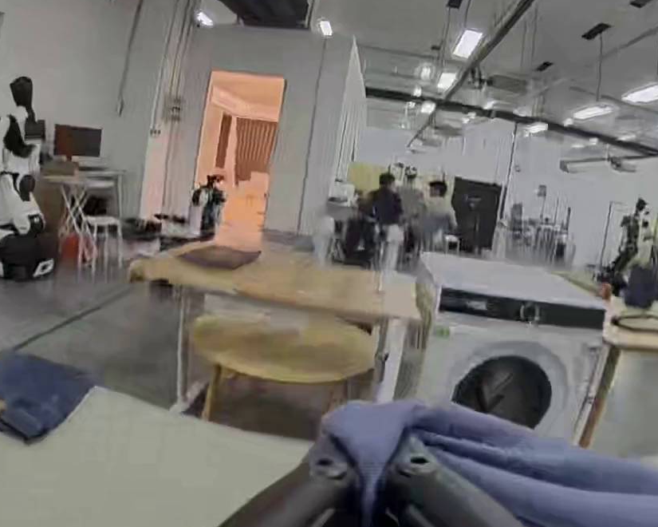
Camera-to-pixel column 398, row 235 range? (in feet) No need to be exact. Spell it out.

nine feet

Judging from the image, how far is pixel column 328, row 122 from pixel column 210, row 233? (in feet) No need to be exact. Spell it out.

ten feet

Please report the distance between the lens and pixel column 210, row 233. (in feet) No need to be exact. Spell it out.

twelve feet

Depth estimate for pixel column 328, row 122, please. (in feet) No need to be exact. Spell it out.

twenty feet

Depth estimate for pixel column 258, row 77, please. (in feet) No need to be exact. Spell it out.

twenty feet

